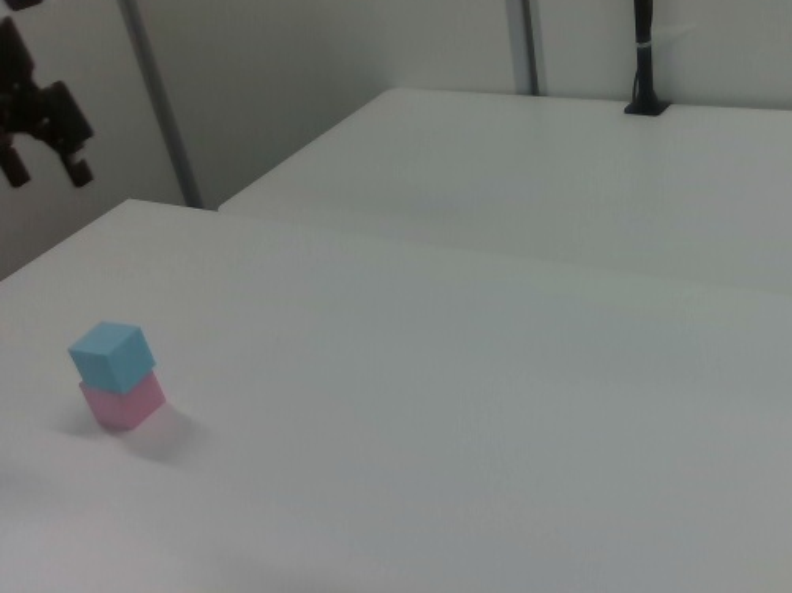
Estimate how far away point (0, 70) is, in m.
0.89
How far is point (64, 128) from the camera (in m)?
0.91
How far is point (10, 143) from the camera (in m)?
0.99
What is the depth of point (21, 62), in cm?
90.7
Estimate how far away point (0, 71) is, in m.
0.89
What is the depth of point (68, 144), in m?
0.92
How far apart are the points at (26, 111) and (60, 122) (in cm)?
4.2
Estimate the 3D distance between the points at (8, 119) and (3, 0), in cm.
11.4
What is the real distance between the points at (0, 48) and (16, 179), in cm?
15.9
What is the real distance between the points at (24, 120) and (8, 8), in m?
0.10
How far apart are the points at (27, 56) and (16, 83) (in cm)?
3.2
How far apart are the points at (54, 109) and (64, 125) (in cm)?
1.6
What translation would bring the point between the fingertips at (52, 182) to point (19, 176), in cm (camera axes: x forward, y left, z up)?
1.4, 4.1, 0.8
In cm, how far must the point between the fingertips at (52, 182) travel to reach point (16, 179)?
4.4
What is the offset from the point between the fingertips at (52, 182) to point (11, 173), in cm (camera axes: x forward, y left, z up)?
0.5, 4.5, 1.0
